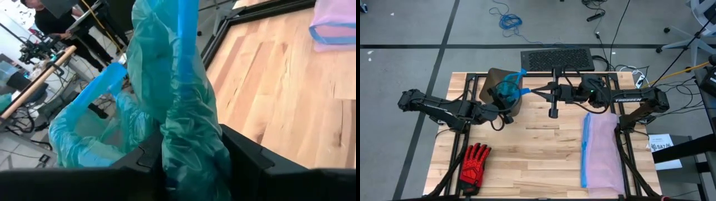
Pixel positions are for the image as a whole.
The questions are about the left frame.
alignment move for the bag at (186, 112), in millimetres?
left 7, up 24
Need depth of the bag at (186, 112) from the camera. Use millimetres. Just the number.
80
